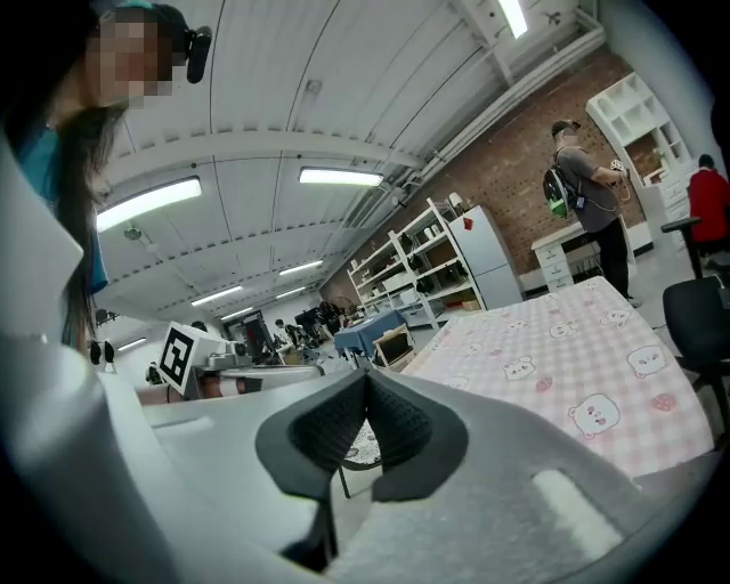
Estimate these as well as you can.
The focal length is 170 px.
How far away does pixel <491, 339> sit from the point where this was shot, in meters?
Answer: 0.512 m
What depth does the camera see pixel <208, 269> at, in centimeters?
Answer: 226.6 cm
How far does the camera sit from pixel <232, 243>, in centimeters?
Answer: 223.2 cm
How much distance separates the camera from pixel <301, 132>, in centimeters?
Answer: 131.5 cm
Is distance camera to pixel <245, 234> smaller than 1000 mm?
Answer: no
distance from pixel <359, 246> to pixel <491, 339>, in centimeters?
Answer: 397.9 cm
